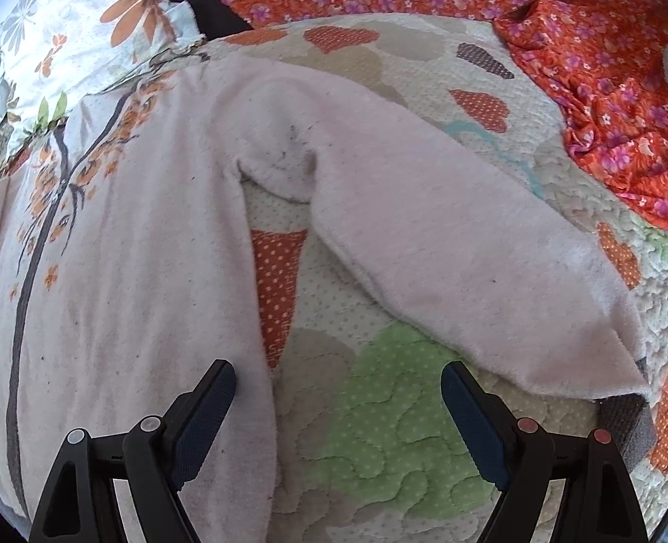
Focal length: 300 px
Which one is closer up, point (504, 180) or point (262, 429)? point (262, 429)
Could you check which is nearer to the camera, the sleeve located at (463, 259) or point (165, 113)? the sleeve located at (463, 259)
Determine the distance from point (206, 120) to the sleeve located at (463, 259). 20.6 cm
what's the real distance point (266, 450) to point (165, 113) 26.6 cm
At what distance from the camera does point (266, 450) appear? 10.6 cm
